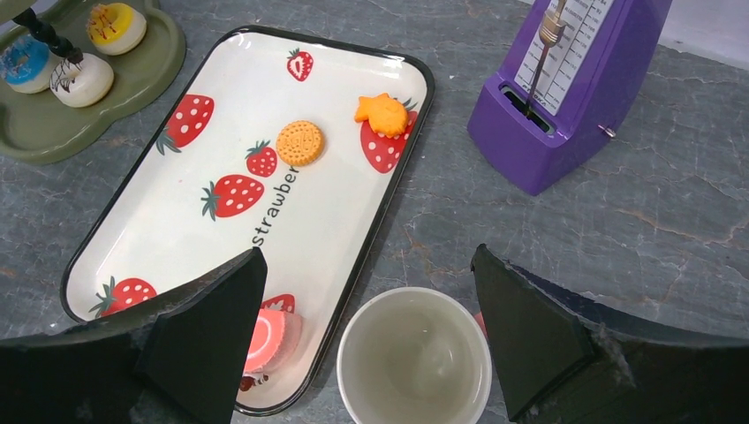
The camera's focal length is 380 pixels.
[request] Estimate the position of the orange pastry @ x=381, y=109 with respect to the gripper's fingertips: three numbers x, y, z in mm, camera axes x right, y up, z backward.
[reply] (10, 115, -213)
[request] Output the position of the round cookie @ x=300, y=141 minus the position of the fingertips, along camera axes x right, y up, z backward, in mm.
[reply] (-68, 86, -222)
